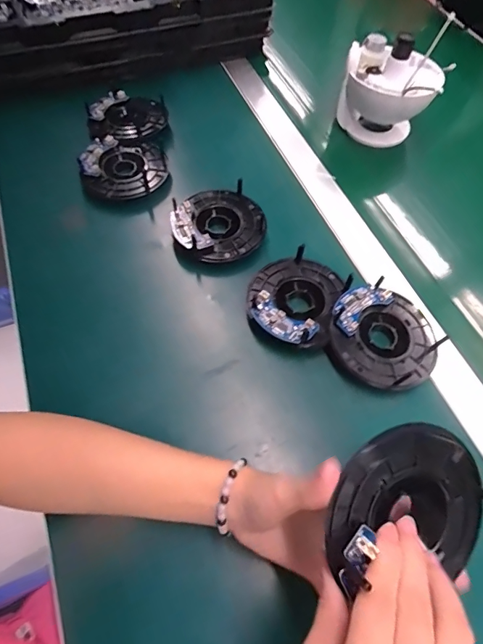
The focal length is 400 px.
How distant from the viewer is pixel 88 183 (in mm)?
459

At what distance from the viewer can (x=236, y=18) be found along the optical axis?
1.915ft

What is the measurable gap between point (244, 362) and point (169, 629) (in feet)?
0.717

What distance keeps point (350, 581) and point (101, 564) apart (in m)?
0.205

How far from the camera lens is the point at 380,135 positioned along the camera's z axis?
1.802ft

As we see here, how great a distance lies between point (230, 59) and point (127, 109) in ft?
0.700

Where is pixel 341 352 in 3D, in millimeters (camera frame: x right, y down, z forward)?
(90, 27, 364)

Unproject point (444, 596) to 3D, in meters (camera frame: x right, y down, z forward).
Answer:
(0.098, 0.132, 0.194)

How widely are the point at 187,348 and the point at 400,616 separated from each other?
26.9cm

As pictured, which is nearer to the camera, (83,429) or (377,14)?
(83,429)

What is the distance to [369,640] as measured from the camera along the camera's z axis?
6.78 inches

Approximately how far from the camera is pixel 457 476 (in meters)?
0.232

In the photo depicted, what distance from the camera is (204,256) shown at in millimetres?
421

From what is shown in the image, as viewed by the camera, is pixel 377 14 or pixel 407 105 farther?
pixel 377 14

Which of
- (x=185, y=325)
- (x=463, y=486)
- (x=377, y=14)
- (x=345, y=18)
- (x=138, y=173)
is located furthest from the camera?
(x=345, y=18)

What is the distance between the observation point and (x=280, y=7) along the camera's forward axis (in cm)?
99.9

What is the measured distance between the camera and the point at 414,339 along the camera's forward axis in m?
0.380

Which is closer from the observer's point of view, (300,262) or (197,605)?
(197,605)

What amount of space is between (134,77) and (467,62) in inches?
22.72

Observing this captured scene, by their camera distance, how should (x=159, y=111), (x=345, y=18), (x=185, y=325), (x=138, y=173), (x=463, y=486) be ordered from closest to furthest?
(x=463, y=486), (x=185, y=325), (x=138, y=173), (x=159, y=111), (x=345, y=18)

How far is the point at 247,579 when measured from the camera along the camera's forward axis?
0.325 meters

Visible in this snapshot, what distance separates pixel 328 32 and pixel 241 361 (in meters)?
1.145

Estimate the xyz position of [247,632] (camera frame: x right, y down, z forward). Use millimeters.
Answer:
(5, 241, 313)
